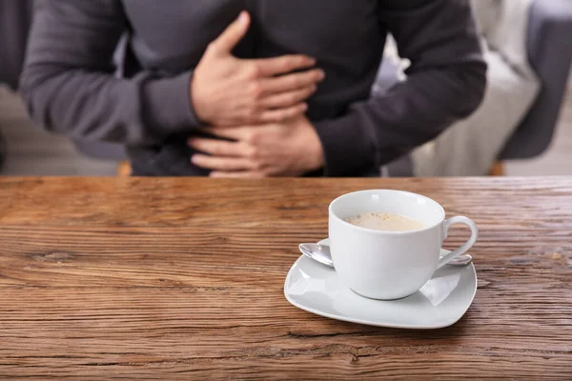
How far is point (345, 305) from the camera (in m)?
0.499
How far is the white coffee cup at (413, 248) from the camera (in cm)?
48.0
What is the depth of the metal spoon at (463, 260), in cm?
55.5
